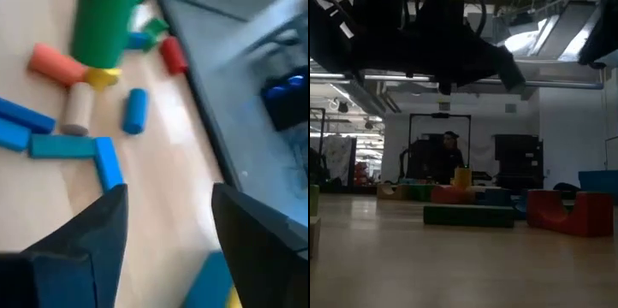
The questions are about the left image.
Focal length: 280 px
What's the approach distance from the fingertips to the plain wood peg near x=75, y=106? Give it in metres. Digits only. 0.224
